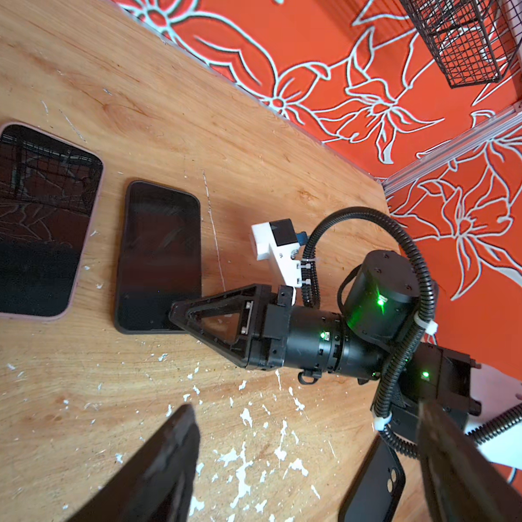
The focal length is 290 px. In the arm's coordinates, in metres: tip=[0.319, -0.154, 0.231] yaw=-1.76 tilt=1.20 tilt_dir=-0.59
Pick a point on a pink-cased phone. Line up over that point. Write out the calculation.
Pink-cased phone: at (15, 221)
Where the gripper would land: (99, 440)
Gap right in the picture ≈ -0.104 m
Gap up in the picture ≈ 0.131 m
Picture right, in the arm's axes = (cos(yaw), sin(yaw)) = (cos(-1.76), sin(-1.76)) = (-0.188, -0.982)
Picture up, in the arm's axes = (-sin(yaw), cos(yaw)) = (0.982, -0.188)
Move = gap right × picture right + gap up × picture up = -0.104 × (-0.188, -0.982) + 0.131 × (0.982, -0.188) = (0.148, 0.077) m
Target = tip + move = (0.319, -0.154) + (0.148, 0.077) = (0.467, -0.077) m
Length of the move = √(0.148² + 0.077²) = 0.167 m
Already lined up (within 0.02 m)? 0.167 ≥ 0.02, so no
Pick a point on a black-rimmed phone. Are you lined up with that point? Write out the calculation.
Black-rimmed phone: at (159, 258)
Where the gripper would land: (99, 440)
Gap right in the picture ≈ 0.003 m
Gap up in the picture ≈ 0.146 m
Picture right, in the arm's axes = (cos(yaw), sin(yaw)) = (cos(-1.76), sin(-1.76)) = (-0.188, -0.982)
Picture up, in the arm's axes = (-sin(yaw), cos(yaw)) = (0.982, -0.188)
Move = gap right × picture right + gap up × picture up = 0.003 × (-0.188, -0.982) + 0.146 × (0.982, -0.188) = (0.143, -0.030) m
Target = tip + move = (0.319, -0.154) + (0.143, -0.030) = (0.462, -0.184) m
Length of the move = √(0.143² + (-0.030)²) = 0.146 m
Lined up (within 0.02 m)? 0.146 ≥ 0.02, so no
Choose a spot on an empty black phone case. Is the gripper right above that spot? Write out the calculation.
Empty black phone case: at (373, 483)
Where the gripper would land: (99, 440)
Gap right in the picture ≈ 0.355 m
Gap up in the picture ≈ -0.045 m
Picture right, in the arm's axes = (cos(yaw), sin(yaw)) = (cos(-1.76), sin(-1.76)) = (-0.188, -0.982)
Picture up, in the arm's axes = (-sin(yaw), cos(yaw)) = (0.982, -0.188)
Move = gap right × picture right + gap up × picture up = 0.355 × (-0.188, -0.982) + (-0.045) × (0.982, -0.188) = (-0.111, -0.340) m
Target = tip + move = (0.319, -0.154) + (-0.111, -0.340) = (0.208, -0.494) m
Length of the move = √((-0.111)² + (-0.340)²) = 0.358 m
Lined up (within 0.02 m)? 0.358 ≥ 0.02, so no
